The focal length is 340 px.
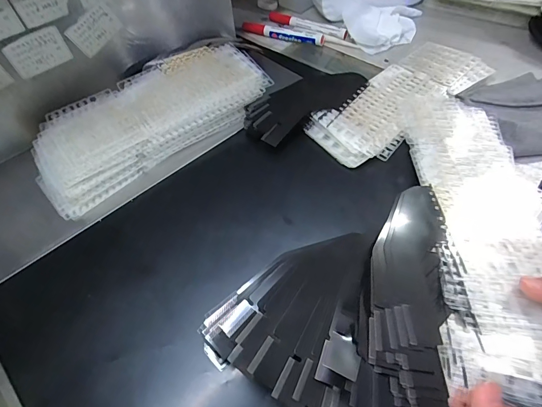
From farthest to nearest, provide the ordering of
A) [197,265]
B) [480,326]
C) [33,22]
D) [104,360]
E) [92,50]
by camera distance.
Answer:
1. [92,50]
2. [33,22]
3. [197,265]
4. [104,360]
5. [480,326]

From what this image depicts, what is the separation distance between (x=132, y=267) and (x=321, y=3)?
48.2 cm

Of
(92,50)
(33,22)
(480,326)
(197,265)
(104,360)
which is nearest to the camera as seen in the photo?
(480,326)

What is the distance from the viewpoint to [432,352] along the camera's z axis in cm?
22.4

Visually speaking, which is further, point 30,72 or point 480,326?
point 30,72

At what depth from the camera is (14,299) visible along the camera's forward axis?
312 millimetres

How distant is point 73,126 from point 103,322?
22.7 cm

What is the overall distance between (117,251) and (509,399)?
12.85 inches

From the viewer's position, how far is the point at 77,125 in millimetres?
387

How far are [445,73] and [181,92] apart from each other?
337 millimetres

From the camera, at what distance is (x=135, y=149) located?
14.88 inches

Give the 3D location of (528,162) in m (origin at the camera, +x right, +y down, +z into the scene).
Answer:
(0.282, -0.045, 0.375)

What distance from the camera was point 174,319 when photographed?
290 millimetres

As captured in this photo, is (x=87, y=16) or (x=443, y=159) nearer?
(x=443, y=159)

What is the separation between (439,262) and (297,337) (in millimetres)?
124

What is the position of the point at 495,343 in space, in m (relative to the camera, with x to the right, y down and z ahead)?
(0.150, 0.093, 0.229)

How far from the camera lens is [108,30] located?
0.416 metres

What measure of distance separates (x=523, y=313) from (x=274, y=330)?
0.175 metres

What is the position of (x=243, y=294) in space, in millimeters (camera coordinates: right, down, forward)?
(-22, 72, 273)

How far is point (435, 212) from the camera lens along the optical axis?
299 millimetres

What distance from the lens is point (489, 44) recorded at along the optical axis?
0.509 metres

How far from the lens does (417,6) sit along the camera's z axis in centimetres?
58.9

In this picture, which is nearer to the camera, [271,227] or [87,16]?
[271,227]
